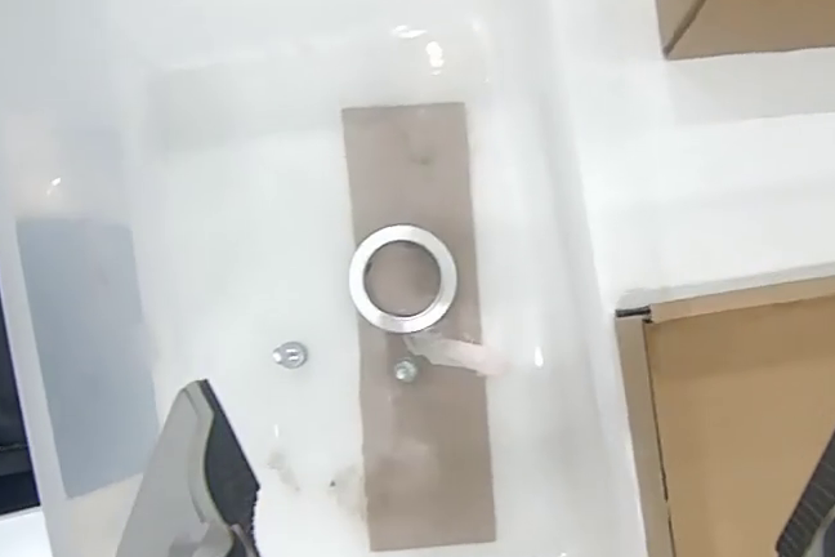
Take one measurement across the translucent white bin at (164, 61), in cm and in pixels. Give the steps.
True size ≈ 23.7 cm
Edges: (14, 362), (587, 261)
Size in the image = √((587 - 14)² + (362 - 261)²) = 582 px
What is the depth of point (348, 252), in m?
0.30
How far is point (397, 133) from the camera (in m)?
0.30
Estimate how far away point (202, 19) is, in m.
0.28
